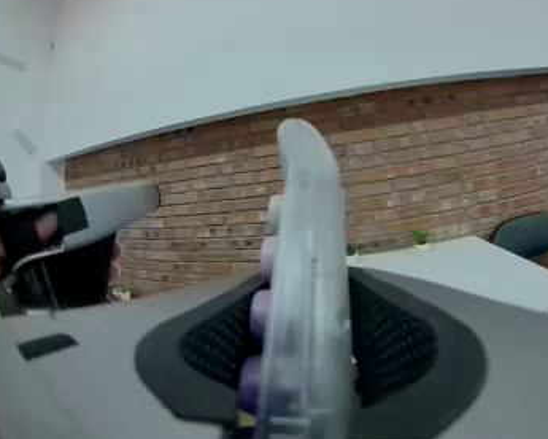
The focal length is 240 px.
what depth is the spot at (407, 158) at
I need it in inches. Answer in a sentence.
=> Looking through the camera, the spot at (407, 158) is about 33.9 inches away.
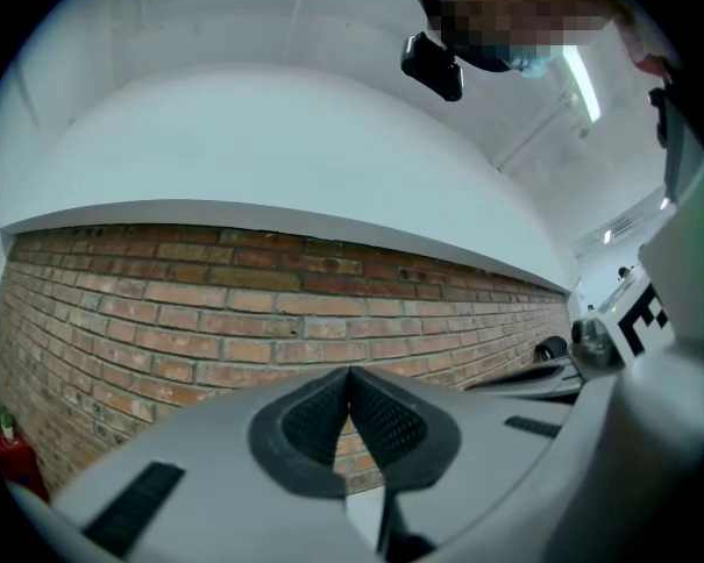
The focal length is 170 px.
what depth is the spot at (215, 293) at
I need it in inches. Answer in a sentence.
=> Looking through the camera, the spot at (215, 293) is about 13.7 inches away.
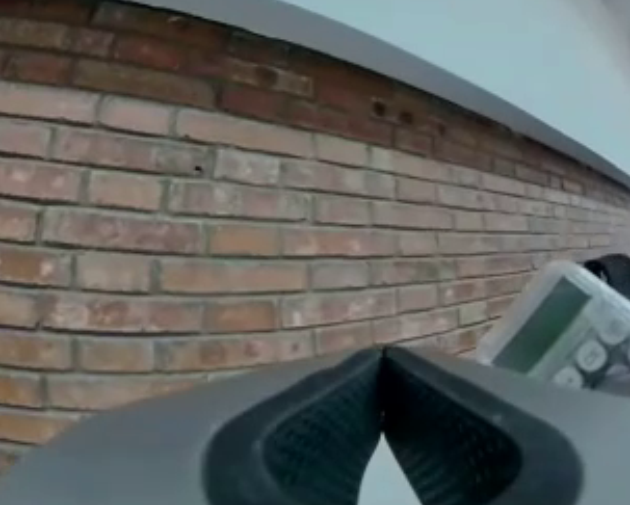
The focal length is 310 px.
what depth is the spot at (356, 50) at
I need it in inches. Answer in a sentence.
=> Looking through the camera, the spot at (356, 50) is about 19.0 inches away.
